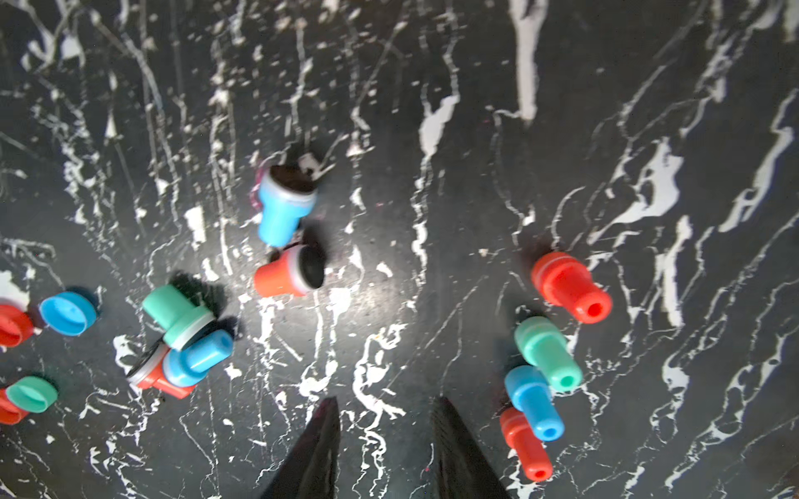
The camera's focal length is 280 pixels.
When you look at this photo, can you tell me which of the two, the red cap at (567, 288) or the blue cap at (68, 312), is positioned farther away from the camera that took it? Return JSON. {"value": "blue cap"}
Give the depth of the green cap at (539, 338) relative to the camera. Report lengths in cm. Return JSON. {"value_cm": 16.9}
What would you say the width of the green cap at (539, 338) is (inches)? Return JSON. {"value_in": 0.9}
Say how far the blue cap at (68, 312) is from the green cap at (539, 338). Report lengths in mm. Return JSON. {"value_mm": 300}
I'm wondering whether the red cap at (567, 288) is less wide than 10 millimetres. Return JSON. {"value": false}
